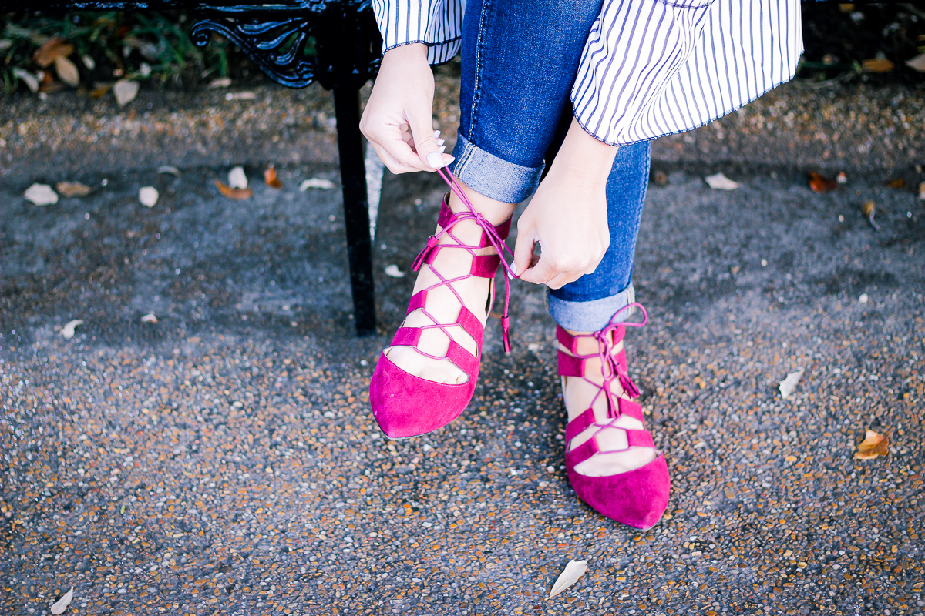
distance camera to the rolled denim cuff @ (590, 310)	87.9 cm
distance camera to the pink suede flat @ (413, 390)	79.4 cm
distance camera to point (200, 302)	109.9 cm
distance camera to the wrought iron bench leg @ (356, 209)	95.1 cm
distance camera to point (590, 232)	72.3 cm
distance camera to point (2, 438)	93.1 cm
